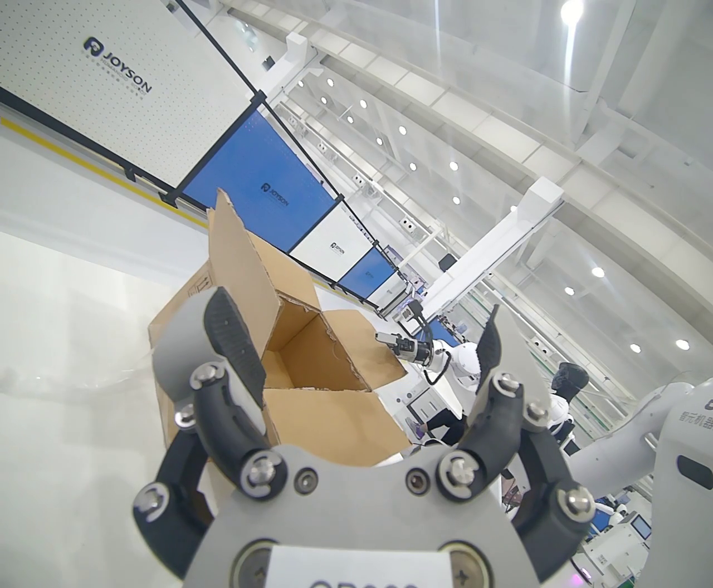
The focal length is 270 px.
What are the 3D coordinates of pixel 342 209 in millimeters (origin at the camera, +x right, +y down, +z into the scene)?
(-275, -1150, 3609)

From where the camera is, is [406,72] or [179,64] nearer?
[179,64]

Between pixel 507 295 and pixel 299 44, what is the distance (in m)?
11.814

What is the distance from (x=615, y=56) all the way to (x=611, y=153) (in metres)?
2.386

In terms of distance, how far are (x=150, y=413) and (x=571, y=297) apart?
1114.2 cm

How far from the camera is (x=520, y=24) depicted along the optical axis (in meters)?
6.040

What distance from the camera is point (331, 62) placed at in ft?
33.535

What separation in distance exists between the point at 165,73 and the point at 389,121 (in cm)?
1000.6

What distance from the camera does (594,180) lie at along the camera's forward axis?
677.7 centimetres

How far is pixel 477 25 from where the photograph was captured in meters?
6.754

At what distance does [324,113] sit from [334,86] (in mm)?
1114

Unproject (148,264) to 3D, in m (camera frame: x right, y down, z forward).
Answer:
(-1.227, -0.167, 1.466)

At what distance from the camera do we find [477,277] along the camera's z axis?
7887mm

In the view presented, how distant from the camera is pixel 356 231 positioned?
4.148m

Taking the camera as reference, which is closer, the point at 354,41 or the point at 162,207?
the point at 162,207

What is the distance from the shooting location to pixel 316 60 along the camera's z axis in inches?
390.93

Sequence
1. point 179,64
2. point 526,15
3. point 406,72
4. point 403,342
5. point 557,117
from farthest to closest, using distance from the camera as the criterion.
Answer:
1. point 406,72
2. point 557,117
3. point 526,15
4. point 179,64
5. point 403,342

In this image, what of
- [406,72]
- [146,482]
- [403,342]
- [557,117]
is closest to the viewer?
[146,482]

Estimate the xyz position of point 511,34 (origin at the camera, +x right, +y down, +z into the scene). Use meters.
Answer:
(3.858, -6.832, 6.378)

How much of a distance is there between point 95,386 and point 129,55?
219.4 cm

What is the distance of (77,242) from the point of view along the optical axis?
115.5 centimetres

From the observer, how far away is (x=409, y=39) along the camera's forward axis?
8339 mm
